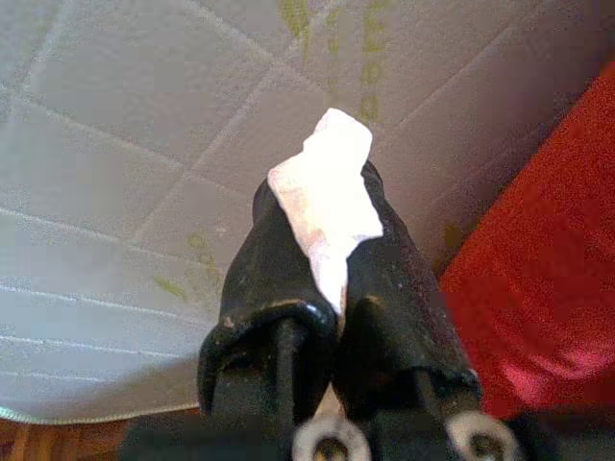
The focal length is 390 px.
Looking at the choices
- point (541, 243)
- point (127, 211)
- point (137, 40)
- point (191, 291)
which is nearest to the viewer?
point (137, 40)

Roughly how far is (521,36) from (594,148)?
2.92 inches

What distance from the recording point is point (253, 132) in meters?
0.232

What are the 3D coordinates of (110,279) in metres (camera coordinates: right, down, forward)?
(-0.168, 0.047, 0.338)

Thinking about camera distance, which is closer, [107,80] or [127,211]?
[107,80]

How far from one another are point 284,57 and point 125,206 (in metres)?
0.151

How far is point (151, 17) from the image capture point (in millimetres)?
175

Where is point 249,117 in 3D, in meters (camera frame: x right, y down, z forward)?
(-0.031, -0.063, 0.224)

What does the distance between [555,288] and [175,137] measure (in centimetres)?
24.0

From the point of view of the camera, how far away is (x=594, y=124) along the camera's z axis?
0.191m

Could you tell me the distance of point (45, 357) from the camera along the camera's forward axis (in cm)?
45.0

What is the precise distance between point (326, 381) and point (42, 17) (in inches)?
7.68

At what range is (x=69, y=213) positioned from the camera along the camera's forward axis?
26.6cm

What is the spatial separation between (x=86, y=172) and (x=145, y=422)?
8.88 inches

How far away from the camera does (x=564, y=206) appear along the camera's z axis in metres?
0.205

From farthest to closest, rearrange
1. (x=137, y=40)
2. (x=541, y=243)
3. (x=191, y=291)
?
(x=191, y=291) > (x=541, y=243) > (x=137, y=40)

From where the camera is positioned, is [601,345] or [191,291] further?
[191,291]

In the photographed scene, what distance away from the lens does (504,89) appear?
0.237 metres

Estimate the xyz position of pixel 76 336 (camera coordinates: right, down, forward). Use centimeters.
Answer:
(-24.4, 11.9, 41.7)

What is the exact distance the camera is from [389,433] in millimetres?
57

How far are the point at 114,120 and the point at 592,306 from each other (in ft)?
0.933

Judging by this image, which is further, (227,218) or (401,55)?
(227,218)

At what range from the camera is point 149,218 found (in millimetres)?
280
